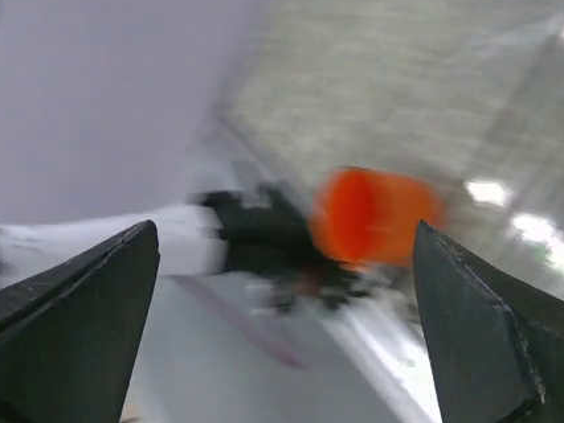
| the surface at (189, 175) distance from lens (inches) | 34.1 |
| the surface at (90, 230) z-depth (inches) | 19.0 |
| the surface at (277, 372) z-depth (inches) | 27.1 |
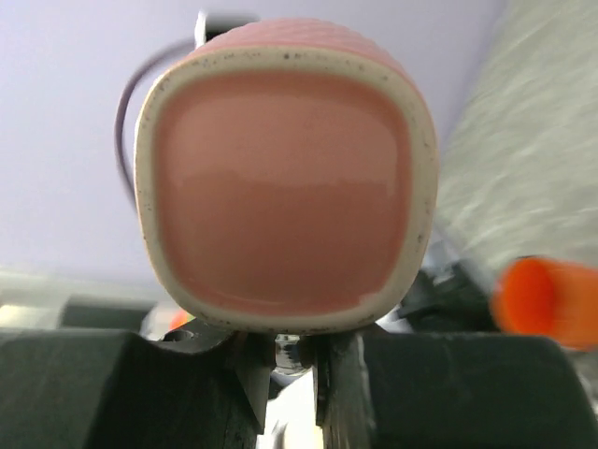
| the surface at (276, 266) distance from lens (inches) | 3.0 |
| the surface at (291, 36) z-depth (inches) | 2.7 |
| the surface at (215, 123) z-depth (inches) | 2.7 |
